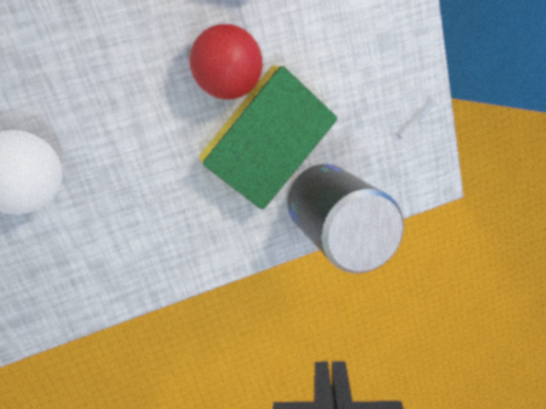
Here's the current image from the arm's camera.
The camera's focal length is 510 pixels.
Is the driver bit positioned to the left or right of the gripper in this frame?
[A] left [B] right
B
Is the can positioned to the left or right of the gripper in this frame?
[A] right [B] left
A
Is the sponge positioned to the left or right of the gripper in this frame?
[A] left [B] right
A
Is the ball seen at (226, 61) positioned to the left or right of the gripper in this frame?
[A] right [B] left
B
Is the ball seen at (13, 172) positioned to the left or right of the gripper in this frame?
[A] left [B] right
A
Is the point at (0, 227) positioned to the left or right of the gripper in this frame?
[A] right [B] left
B
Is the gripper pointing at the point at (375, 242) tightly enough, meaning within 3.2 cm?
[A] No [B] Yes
A
